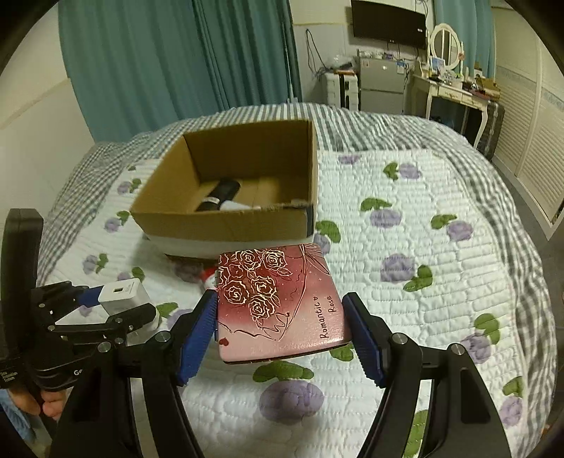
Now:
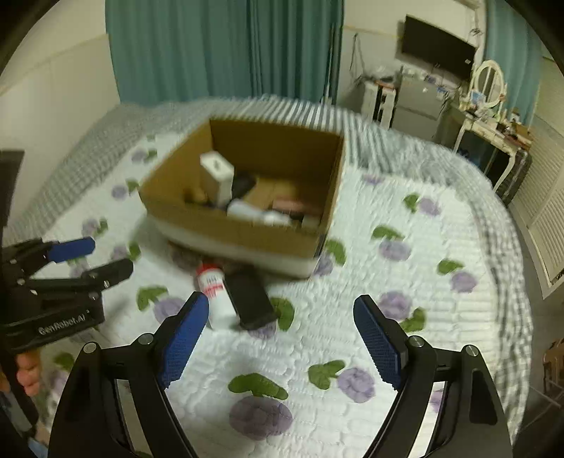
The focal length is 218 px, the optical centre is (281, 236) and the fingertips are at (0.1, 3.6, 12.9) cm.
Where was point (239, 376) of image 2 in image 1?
[261, 366]
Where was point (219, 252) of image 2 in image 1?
[218, 253]
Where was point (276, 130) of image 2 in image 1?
[249, 131]
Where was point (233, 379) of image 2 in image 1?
[256, 370]
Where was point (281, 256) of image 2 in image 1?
[276, 242]
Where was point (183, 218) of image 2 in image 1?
[178, 227]
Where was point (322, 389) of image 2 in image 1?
[346, 361]
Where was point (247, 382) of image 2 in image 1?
[270, 370]
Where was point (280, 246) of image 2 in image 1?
[273, 233]
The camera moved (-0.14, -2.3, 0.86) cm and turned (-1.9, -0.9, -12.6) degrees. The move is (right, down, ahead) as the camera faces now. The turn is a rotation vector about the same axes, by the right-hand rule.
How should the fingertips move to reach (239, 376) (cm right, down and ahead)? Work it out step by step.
In image 1: (261, 366)
Lens distortion: too large to triangulate
Depth ≈ 17.0 cm
Right of the camera ≈ -4.0 cm
Down from the camera ≈ 13.1 cm
From the fingertips = (right, down, depth) − fingertips = (-4.0, 13.1, 17.0) − (0.1, 3.6, 12.9) = (-4.1, 9.5, 4.1) cm
Between the fingers? no
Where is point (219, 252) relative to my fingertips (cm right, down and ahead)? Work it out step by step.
In image 1: (218, 253)
Lens distortion: small
Without the rotation = (218, 253) rotated by (1.9, 0.9, 12.6) degrees = (220, 232)
Disparity in y = 232 − 252 = -20 px
Pixels from centre = 232 − 236 = -4 px
Depth = (focal length × move down − pixels from centre × move ahead) / disparity = (218 × (-2.3) − (-4) × 0.86) / (-20) = (-501.4 − (-3.44)) / (-20) = -497.96 / (-20) = 24.9 cm
Right of the camera ≈ -7.3 cm
Down from the camera ≈ 1.9 cm
From the fingertips = (right, down, depth) − fingertips = (-7.3, 1.9, 24.9) − (0.1, 3.6, 12.9) = (-7.4, -1.7, 12.0) cm
Between the fingers? no
